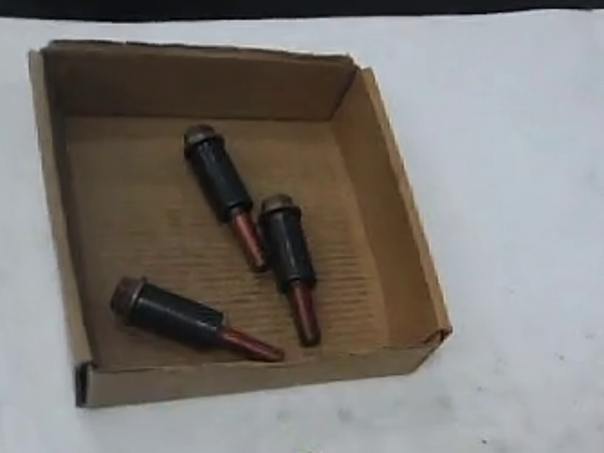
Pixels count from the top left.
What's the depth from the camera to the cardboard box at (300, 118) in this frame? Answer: 46.0 centimetres
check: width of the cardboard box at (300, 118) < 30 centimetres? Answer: Yes
